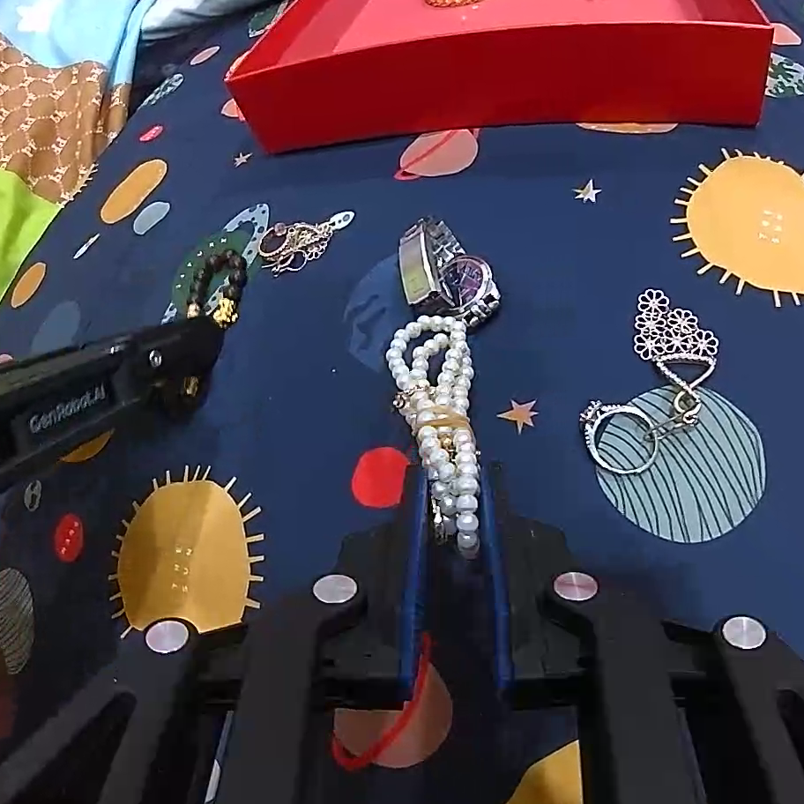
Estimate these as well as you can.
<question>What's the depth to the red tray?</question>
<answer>20.3 centimetres from the camera.</answer>
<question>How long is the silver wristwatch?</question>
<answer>Probably 4.0 centimetres.</answer>
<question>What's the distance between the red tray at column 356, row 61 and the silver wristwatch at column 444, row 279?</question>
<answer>Close to 11.0 centimetres.</answer>
